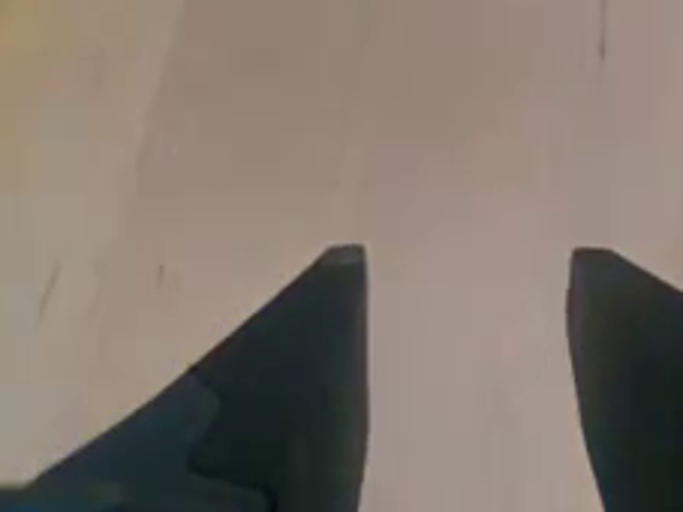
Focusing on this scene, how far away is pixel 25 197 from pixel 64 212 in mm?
10

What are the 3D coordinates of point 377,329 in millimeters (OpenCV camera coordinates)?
(9, 17, 234)

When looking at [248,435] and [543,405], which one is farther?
[543,405]

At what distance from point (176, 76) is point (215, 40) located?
0.048 feet

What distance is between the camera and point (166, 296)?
9.15 inches

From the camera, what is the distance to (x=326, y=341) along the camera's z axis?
8.7 centimetres

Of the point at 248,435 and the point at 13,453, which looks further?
the point at 13,453

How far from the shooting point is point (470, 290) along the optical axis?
24.0 cm

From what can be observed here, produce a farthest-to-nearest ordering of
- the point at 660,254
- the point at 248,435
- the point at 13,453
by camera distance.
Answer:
the point at 660,254, the point at 13,453, the point at 248,435

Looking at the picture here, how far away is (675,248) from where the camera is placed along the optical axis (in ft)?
0.813

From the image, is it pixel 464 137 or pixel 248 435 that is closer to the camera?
pixel 248 435

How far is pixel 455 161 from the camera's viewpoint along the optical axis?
0.250m

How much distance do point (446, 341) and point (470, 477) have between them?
3.1 cm

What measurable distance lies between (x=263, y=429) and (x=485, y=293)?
17.4 centimetres

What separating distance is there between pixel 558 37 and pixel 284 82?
0.077 meters

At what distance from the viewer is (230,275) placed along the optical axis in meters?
0.235

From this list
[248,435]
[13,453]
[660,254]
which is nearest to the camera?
[248,435]

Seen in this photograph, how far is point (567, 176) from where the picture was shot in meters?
0.251

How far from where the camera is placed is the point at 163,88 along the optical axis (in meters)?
0.249

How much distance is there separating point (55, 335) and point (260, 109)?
7.4cm

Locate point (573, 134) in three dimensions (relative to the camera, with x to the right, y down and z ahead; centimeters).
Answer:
(6.1, -3.3, 25.6)

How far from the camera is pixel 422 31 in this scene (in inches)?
10.28

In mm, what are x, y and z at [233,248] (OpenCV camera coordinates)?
(-26, -2, 238)
